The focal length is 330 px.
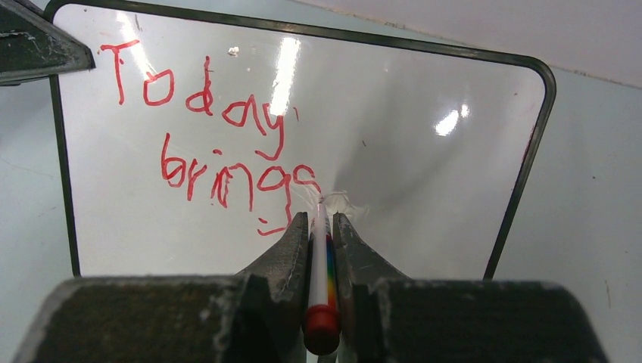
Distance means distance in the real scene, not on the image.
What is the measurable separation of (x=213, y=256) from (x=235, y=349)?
0.667ft

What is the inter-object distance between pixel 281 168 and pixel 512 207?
0.474 feet

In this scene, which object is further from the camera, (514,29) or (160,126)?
(514,29)

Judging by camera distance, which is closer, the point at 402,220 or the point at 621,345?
the point at 402,220

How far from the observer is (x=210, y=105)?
0.650 feet

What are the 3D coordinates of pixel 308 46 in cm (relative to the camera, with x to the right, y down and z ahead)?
(-0.9, -7.8, 18.4)

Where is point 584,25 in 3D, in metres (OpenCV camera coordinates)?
(0.339, -0.205, 0.420)

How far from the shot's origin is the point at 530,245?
305mm

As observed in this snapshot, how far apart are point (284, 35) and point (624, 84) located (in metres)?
0.510

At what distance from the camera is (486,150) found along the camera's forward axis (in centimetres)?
19.0

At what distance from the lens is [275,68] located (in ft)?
0.620

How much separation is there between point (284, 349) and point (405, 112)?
157 millimetres

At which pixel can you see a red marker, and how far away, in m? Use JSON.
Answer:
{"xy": [319, 276], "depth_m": 0.091}

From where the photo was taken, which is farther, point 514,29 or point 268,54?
point 514,29

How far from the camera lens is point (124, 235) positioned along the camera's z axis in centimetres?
22.9

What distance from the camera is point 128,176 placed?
21.6cm

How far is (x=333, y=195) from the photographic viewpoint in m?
0.210

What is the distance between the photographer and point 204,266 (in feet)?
0.755
